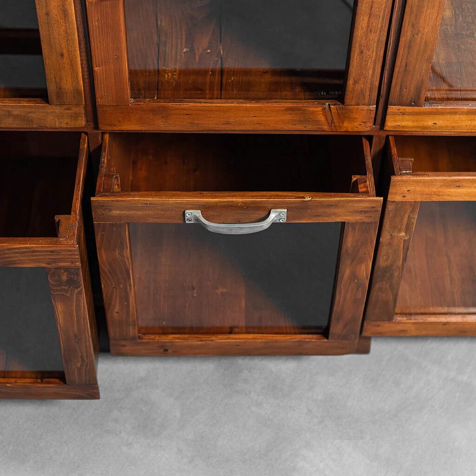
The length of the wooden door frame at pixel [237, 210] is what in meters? The physical length of the wooden door frame at pixel [237, 210] comes to roughly 0.40 meters.
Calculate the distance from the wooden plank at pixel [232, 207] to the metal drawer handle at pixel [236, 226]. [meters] The distance from the wooden plank at pixel [232, 207] to the metal drawer handle at pixel [236, 226] is 0.03 meters.
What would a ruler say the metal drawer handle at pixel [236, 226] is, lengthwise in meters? The actual length of the metal drawer handle at pixel [236, 226] is close to 0.14 meters.
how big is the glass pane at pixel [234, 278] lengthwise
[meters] Based on the photo, the length of the glass pane at pixel [234, 278] is estimated at 0.32 meters.
